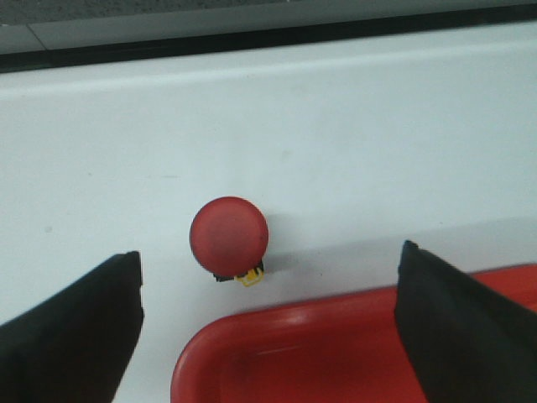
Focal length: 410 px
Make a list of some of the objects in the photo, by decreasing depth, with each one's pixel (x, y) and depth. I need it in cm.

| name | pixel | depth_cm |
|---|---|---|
| red tray | [347, 348] | 25.8 |
| red round object | [229, 235] | 20.4 |

